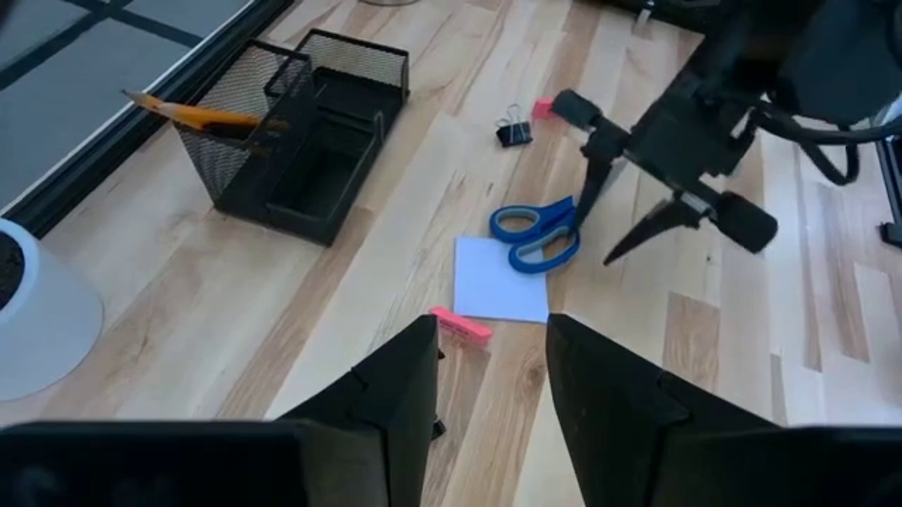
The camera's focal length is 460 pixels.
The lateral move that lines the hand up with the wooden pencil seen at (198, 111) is nineteen centimetres to the left.
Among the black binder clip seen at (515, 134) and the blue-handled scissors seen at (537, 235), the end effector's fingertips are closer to the blue-handled scissors.
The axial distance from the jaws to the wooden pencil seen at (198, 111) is twenty-three centimetres.
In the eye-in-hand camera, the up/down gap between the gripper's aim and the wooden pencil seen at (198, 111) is four centimetres up.
